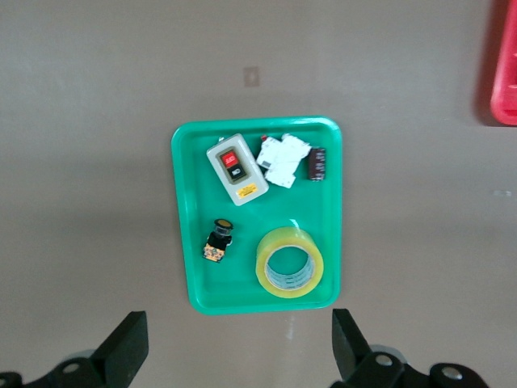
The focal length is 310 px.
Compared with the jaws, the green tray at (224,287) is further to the left in the image.
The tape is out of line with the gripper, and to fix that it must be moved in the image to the left.
